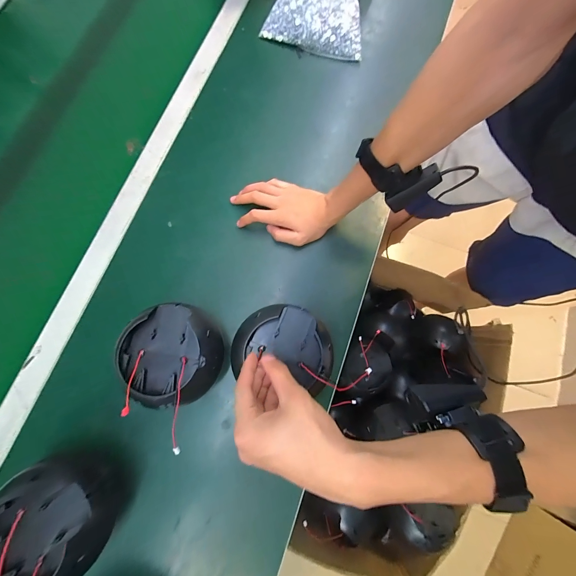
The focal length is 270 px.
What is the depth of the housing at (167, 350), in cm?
36.8
